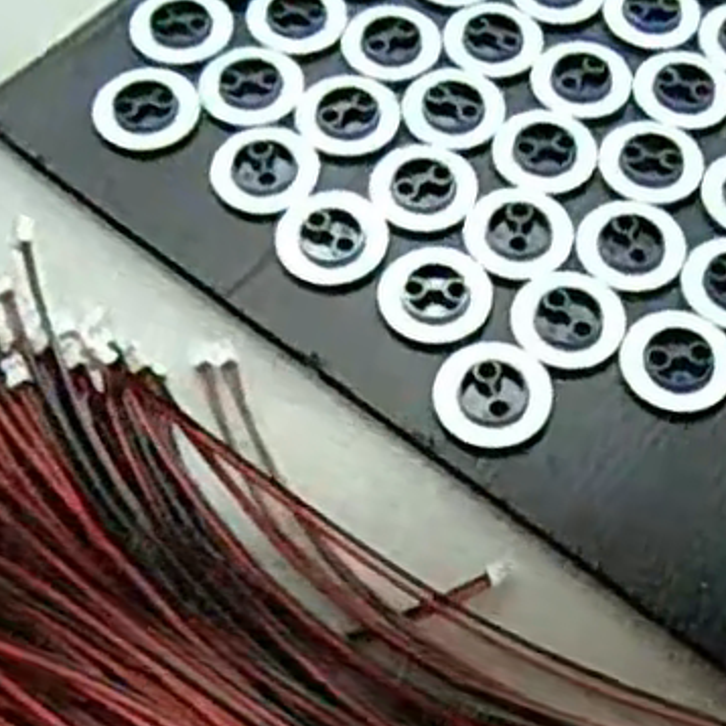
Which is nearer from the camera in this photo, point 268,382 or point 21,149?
point 268,382

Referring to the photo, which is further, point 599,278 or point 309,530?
point 599,278

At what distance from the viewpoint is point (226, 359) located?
0.314 meters

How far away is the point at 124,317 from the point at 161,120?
59 millimetres

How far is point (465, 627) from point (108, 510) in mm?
82

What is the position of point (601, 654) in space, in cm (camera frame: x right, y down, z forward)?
(5.3, 6.5, 27.2)

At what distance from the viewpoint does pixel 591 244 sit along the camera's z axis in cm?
32.1

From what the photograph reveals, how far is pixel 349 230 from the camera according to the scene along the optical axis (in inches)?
12.81

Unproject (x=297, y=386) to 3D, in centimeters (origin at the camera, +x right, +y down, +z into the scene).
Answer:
(-1.6, 0.6, 31.0)

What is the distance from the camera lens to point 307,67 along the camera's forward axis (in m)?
0.355

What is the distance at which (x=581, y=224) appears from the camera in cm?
32.5

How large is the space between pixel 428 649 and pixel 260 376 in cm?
8.2

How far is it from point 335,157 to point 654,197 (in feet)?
0.283

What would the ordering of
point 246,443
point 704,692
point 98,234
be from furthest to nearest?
point 98,234 → point 246,443 → point 704,692

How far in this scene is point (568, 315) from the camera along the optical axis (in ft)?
1.015

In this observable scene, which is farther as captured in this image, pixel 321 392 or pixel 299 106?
pixel 299 106

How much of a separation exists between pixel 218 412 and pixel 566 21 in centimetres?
15.6

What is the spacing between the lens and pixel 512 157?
33.6cm

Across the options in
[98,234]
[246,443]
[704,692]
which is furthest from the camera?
[98,234]

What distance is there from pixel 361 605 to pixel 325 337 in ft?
0.234

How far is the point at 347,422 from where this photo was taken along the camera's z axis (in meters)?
0.306

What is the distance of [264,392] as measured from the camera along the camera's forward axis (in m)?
0.310

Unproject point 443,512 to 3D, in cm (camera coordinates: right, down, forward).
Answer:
(1.9, 3.5, 29.1)
